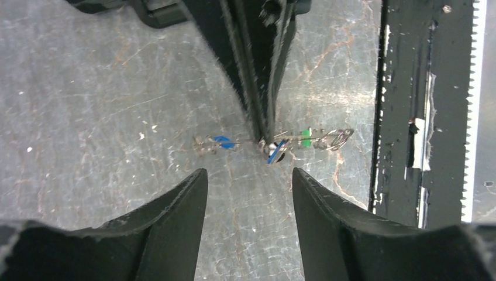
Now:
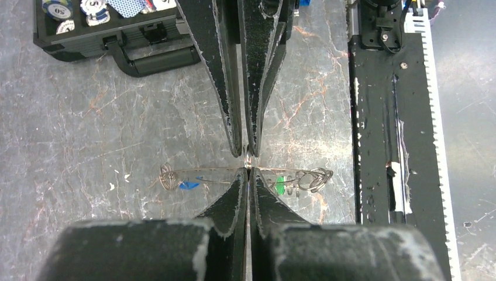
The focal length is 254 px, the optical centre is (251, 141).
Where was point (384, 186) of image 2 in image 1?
[404, 142]
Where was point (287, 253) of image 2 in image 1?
on the gripper
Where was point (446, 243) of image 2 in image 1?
[461, 200]
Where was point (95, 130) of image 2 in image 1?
[123, 83]
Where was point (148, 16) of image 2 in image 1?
out of view
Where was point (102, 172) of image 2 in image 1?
[132, 123]
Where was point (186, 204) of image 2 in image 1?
[209, 154]
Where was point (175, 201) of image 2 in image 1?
[198, 150]
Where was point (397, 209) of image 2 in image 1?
[415, 166]
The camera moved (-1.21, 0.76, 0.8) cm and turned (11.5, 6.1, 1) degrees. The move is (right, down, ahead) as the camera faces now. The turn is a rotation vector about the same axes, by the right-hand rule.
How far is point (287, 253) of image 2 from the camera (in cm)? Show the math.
Match in image 1: it moves with the camera, so can't triangulate
Depth by eye: about 3.1 cm
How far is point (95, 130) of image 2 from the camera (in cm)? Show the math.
Match in image 1: (123, 83)
Lens distortion: small
With the camera's turn undone = (123, 83) rotated by (-11.5, -6.1, -1) degrees = (90, 136)
Shift in y = 136 - 130 = 6 px, too small to triangulate
Depth by eye: about 38.4 cm
